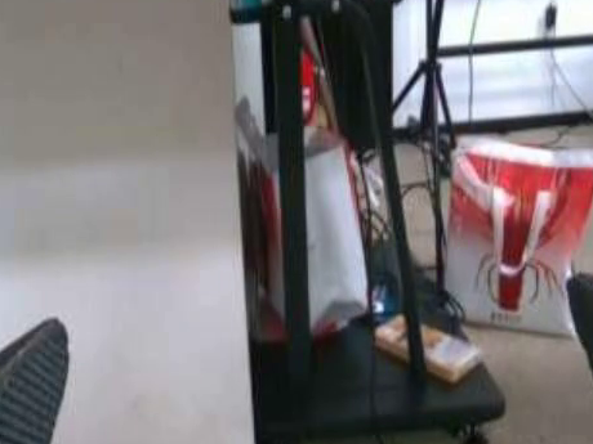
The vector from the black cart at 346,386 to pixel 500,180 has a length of 51.4 centimetres.
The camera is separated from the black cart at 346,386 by 108.6 centimetres.
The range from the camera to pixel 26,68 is 78.3 centimetres.
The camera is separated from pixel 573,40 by 274.3 centimetres.
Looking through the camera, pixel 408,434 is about 109.6 centimetres away.
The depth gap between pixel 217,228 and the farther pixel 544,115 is 214.3 centimetres.
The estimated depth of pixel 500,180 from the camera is 134.8 centimetres.
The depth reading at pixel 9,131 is 79.7 centimetres.
